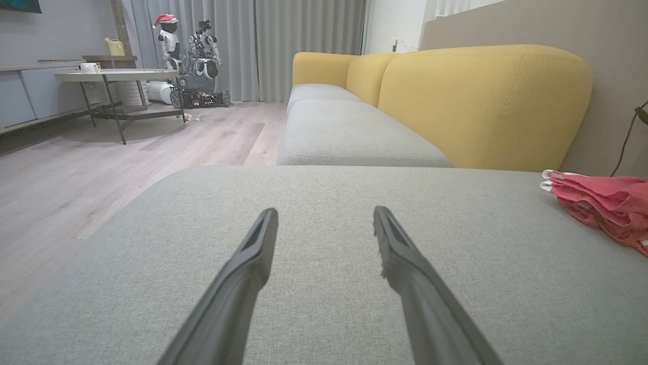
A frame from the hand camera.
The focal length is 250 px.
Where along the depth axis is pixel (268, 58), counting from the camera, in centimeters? 337
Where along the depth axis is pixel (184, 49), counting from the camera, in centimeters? 314
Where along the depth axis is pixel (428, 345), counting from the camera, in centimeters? 6
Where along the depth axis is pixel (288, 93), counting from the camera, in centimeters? 360
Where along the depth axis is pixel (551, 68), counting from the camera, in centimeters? 63
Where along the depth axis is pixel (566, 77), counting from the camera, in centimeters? 63
